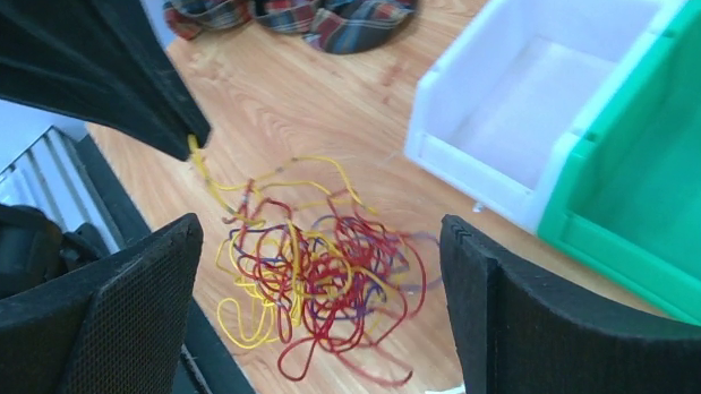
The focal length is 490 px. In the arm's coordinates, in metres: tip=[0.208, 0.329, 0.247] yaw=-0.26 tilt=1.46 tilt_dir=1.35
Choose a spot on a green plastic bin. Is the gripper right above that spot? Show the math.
Green plastic bin: pixel (686, 206)
Where the gripper would land: (455, 368)
Error right in the image ≈ 0.170 m
Error up in the image ≈ 0.090 m
Image right, in the arm's axes = (cos(yaw), sin(yaw)) = (cos(-0.26), sin(-0.26)) = (0.966, -0.257)
Image up, in the arm's axes = (-sin(yaw), cos(yaw)) = (0.257, 0.966)
Move = error right × image right + error up × image up = 0.170 × (0.966, -0.257) + 0.090 × (0.257, 0.966) = (0.187, 0.043) m
Goal = tip + move = (0.208, 0.329) + (0.187, 0.043) = (0.395, 0.372) m
Length of the move = √(0.187² + 0.043²) = 0.192 m
Lined up (within 0.02 m)? 0.192 ≥ 0.02, so no
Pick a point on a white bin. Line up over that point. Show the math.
White bin: pixel (523, 80)
Where the gripper would land: (455, 368)
Error right in the image ≈ 0.090 m
Error up in the image ≈ 0.227 m
Image right, in the arm's axes = (cos(yaw), sin(yaw)) = (cos(-0.26), sin(-0.26)) = (0.966, -0.257)
Image up, in the arm's axes = (-sin(yaw), cos(yaw)) = (0.257, 0.966)
Move = error right × image right + error up × image up = 0.090 × (0.966, -0.257) + 0.227 × (0.257, 0.966) = (0.145, 0.196) m
Goal = tip + move = (0.208, 0.329) + (0.145, 0.196) = (0.353, 0.525) m
Length of the move = √(0.145² + 0.196²) = 0.244 m
Lined up before the move (within 0.02 m)? 0.244 ≥ 0.02, so no
